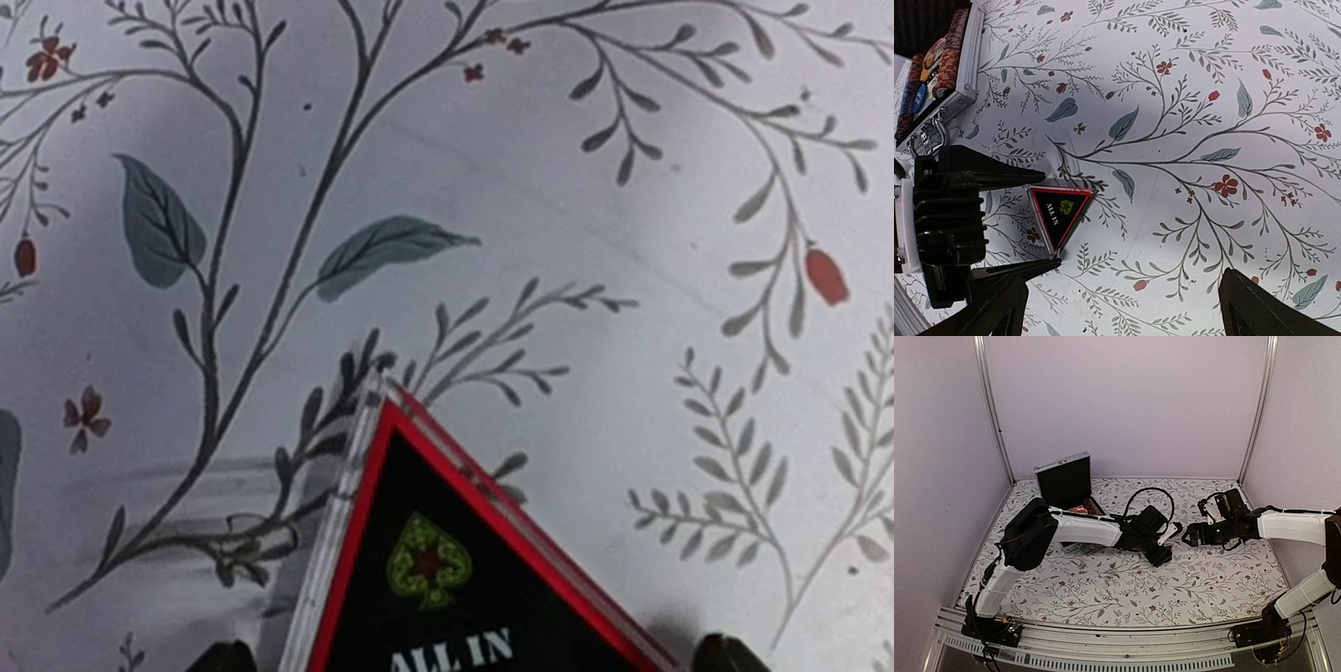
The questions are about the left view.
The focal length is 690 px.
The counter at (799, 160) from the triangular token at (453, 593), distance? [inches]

Around 3.9 in, point to point.

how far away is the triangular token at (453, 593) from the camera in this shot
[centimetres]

Roughly 9.6 cm.

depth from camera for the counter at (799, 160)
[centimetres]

Roughly 11.5 cm from the viewpoint.

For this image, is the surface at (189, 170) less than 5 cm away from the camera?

no

